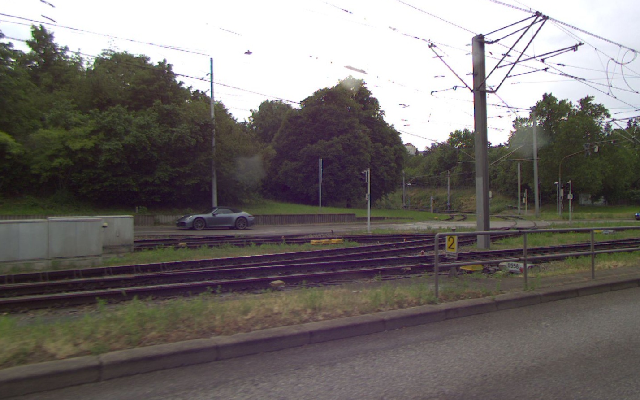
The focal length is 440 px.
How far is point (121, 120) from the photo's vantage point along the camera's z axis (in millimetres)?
26624

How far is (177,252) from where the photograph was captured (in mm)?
11936

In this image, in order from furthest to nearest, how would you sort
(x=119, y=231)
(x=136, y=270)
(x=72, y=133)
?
(x=72, y=133)
(x=119, y=231)
(x=136, y=270)

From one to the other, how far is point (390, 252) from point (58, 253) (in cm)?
807

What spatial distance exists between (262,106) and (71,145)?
3560 cm

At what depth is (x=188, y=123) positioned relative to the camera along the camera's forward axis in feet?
94.4

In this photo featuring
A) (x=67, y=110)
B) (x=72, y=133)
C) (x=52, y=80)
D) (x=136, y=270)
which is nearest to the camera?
(x=136, y=270)

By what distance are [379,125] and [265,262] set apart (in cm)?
3963

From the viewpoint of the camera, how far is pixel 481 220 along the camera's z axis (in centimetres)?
1584

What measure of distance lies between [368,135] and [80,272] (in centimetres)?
3713

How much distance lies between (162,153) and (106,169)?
3.67 m

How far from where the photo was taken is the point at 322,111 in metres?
42.8

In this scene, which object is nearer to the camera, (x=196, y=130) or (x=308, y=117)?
(x=196, y=130)

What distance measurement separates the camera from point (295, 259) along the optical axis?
11.2m

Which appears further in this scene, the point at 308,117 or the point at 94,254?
the point at 308,117

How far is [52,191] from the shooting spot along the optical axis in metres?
26.1

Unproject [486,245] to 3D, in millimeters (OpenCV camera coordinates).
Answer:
(5626, 1504, 15034)

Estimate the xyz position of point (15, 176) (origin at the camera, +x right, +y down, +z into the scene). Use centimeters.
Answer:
(-1774, -131, 2550)

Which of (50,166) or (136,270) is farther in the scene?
(50,166)

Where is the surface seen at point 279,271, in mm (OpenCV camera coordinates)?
(-912, 1552, 10012)

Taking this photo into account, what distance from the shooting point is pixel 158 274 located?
341 inches

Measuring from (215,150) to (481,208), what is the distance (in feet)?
63.9

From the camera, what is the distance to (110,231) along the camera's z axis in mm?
13117
